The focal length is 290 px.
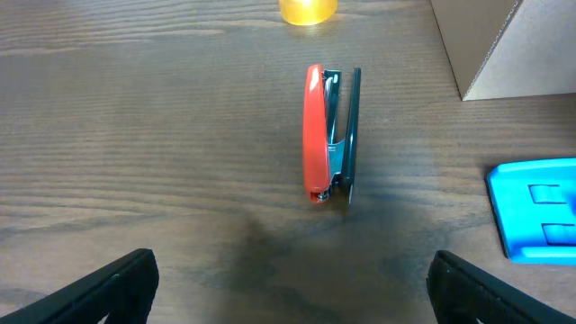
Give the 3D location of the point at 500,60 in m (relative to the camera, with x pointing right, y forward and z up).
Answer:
(0.122, 0.168, 0.059)

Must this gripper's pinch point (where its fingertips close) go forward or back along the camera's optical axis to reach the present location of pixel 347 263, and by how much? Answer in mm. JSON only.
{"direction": "forward", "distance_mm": 70}

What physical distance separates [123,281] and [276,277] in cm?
10.1

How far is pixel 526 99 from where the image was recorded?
197mm

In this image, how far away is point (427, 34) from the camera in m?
0.237

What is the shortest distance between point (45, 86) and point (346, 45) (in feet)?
0.938

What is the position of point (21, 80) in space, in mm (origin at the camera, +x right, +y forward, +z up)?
(-267, 288, 82)

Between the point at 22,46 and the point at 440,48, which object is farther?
the point at 22,46

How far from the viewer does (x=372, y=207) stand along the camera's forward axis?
0.178 m

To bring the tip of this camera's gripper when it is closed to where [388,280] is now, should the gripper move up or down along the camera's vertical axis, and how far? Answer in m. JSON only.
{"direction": "down", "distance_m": 0.030}

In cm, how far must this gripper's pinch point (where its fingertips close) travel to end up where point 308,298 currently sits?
7.7

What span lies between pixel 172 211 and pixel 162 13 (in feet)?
0.745

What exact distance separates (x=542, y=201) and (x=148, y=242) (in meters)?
0.232

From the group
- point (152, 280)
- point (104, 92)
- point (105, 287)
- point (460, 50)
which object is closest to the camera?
point (105, 287)

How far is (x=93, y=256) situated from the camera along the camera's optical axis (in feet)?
0.623

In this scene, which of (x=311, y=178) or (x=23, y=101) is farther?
(x=23, y=101)

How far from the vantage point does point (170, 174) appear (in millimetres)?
210

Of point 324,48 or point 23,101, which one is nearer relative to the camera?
point 324,48

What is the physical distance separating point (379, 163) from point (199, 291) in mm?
136

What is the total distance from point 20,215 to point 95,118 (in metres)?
0.090

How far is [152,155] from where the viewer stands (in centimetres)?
22.1

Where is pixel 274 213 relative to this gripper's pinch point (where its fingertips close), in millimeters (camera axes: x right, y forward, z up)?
(-9, 90, 1)

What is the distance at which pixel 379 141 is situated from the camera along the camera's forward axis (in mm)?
198

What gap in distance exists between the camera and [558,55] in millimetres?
166

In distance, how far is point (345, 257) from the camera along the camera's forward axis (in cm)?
16.7

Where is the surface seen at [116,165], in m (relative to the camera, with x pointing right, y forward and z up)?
(-0.132, 0.221, -0.002)

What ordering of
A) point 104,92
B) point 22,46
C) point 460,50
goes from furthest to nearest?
point 22,46 > point 104,92 > point 460,50
